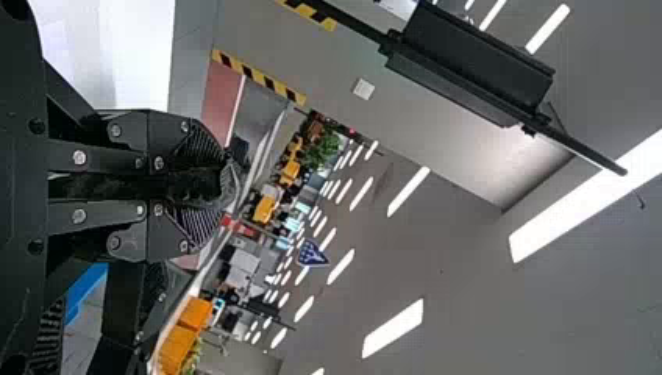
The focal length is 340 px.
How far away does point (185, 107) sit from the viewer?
2649 mm

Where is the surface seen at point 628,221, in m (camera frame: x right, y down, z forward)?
(1.559, 0.183, 1.756)

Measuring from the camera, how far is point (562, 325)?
1.81 meters

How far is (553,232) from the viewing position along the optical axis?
7.197ft

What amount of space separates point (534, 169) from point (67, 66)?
2.81 meters

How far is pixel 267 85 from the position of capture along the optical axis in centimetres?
261.2

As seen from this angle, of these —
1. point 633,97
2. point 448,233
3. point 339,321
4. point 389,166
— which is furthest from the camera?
point 389,166

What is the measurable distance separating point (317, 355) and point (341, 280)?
50.97 inches

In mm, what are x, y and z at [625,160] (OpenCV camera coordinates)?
(1716, -153, 1953)

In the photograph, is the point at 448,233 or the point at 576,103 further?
the point at 448,233

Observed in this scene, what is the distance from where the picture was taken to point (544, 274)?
6.885 ft

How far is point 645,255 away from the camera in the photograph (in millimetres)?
1595

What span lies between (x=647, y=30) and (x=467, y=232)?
1.96 m

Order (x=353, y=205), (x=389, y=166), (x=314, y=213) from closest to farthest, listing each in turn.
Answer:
(x=389, y=166) → (x=353, y=205) → (x=314, y=213)

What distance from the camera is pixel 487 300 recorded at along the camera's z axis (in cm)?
245.8

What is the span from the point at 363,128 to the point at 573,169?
1.51m

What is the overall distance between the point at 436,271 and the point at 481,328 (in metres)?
0.98

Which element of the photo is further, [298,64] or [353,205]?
[353,205]

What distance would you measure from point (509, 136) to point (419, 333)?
1.89 meters

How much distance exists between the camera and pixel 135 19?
463mm

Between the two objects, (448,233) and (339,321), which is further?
(339,321)

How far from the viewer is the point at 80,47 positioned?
398mm

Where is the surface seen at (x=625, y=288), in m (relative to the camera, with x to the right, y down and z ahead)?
(1.410, 0.490, 1.606)
